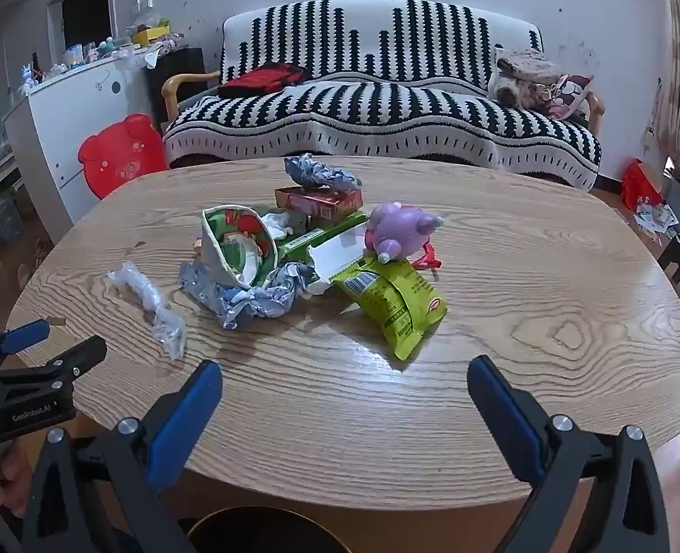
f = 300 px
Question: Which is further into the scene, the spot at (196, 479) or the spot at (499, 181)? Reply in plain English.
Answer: Out of the spot at (196, 479) and the spot at (499, 181), the one further from the camera is the spot at (499, 181).

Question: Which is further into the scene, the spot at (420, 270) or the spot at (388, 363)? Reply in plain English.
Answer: Out of the spot at (420, 270) and the spot at (388, 363), the one further from the camera is the spot at (420, 270).

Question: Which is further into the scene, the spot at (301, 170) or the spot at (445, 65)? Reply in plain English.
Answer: Out of the spot at (301, 170) and the spot at (445, 65), the one further from the camera is the spot at (445, 65).

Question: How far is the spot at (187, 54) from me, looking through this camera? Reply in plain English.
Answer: In this image, the depth of the spot at (187, 54) is roughly 110.4 cm.

